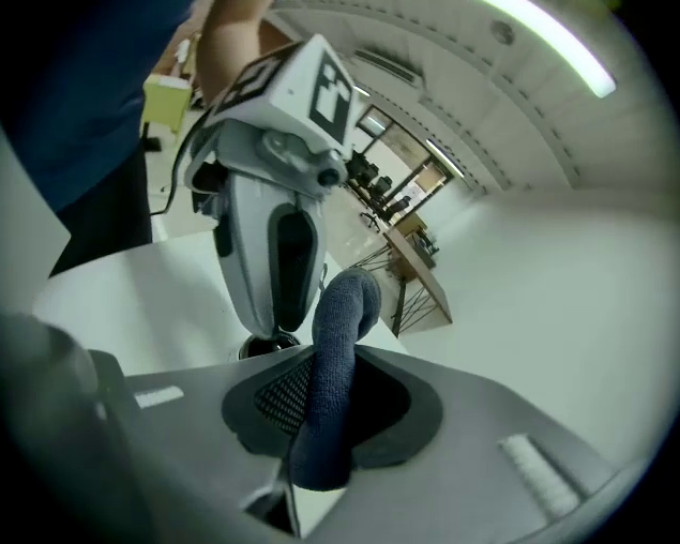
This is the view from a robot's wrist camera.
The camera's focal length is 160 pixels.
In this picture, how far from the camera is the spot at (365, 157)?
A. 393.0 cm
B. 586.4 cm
A. 393.0 cm
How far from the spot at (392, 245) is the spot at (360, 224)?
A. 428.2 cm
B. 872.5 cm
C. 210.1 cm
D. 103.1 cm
C. 210.1 cm
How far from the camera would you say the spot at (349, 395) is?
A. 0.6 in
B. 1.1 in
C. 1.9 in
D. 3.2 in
D. 3.2 in
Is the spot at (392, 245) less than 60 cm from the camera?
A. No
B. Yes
A. No
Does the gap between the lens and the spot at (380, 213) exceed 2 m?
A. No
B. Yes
B. Yes
